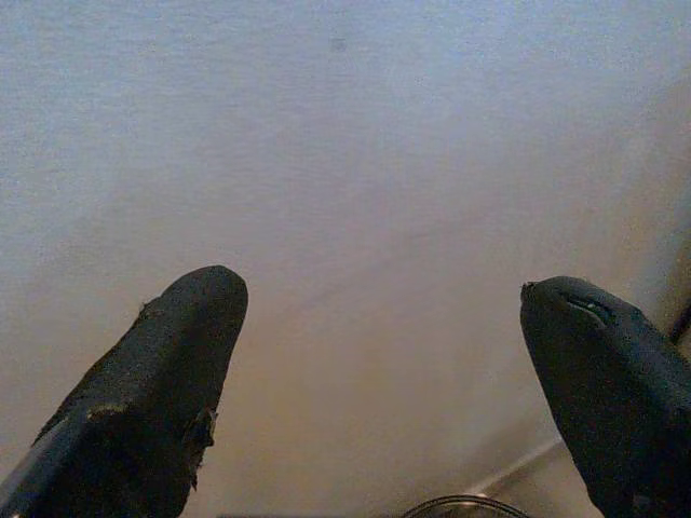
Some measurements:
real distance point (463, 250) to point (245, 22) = 211 mm.
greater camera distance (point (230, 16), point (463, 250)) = Point (463, 250).
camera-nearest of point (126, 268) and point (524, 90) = Point (126, 268).
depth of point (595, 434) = 74 mm.
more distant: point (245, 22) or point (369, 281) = Point (369, 281).
